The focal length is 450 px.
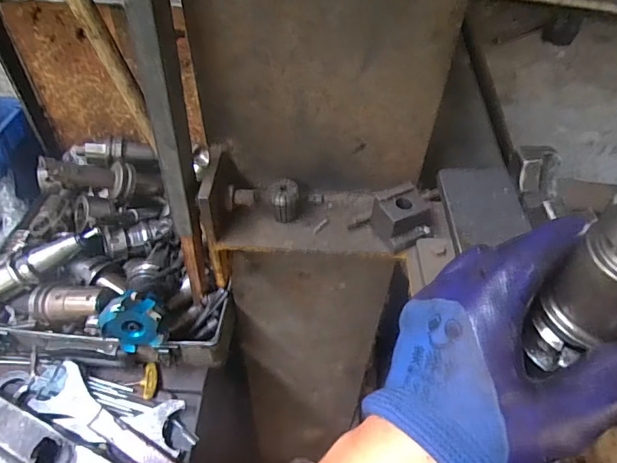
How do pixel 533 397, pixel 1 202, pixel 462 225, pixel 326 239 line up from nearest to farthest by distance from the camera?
pixel 533 397 < pixel 462 225 < pixel 326 239 < pixel 1 202

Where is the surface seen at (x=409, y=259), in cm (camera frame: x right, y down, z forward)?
(10.1, 2.8, 44.5)

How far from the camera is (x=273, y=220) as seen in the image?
1.527ft

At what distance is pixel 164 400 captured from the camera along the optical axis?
2.012ft

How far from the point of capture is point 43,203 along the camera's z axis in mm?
707

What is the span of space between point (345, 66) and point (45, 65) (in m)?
0.551

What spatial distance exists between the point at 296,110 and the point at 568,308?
0.275 m

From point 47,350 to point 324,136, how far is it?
49.4cm

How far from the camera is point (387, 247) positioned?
44.8 centimetres

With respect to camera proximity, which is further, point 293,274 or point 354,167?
point 293,274

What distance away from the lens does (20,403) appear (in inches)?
23.66

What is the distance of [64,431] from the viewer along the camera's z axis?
56.8 cm

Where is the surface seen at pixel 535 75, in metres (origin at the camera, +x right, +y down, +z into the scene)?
(0.340, -0.234, 0.669)

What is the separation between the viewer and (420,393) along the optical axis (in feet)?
0.736

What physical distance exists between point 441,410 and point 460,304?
0.053 metres

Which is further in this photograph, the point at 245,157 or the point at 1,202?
the point at 1,202

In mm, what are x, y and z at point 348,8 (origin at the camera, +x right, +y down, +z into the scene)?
(31, -173, 347)

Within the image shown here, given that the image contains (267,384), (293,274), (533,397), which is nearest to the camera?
(533,397)

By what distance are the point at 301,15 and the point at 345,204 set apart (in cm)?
20.1

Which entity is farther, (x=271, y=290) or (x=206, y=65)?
(x=271, y=290)

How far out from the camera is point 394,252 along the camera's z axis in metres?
0.441

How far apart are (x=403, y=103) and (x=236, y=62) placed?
152 millimetres

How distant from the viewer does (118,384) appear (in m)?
0.629
